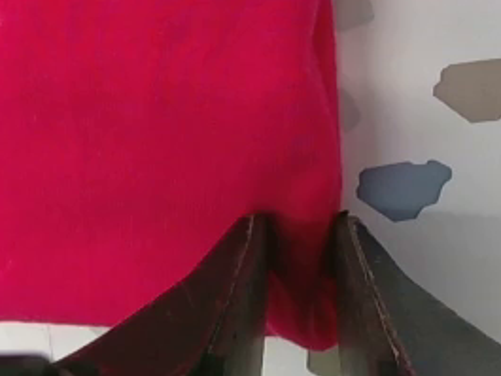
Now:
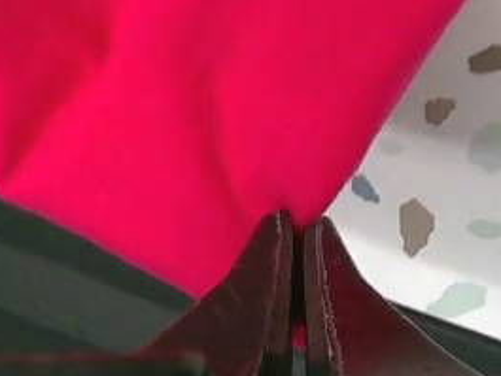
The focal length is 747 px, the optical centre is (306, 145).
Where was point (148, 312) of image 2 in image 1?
out of view
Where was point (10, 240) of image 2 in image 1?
out of view
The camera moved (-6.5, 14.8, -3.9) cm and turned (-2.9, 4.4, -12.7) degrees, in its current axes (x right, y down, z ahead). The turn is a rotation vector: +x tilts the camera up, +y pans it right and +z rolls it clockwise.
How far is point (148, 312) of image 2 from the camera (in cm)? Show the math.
Same point in image 1: out of view, so can't triangulate
Depth by eye ≈ 29.0 cm
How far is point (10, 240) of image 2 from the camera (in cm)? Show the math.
Same point in image 1: out of view, so can't triangulate
Depth by eye ≈ 29.9 cm
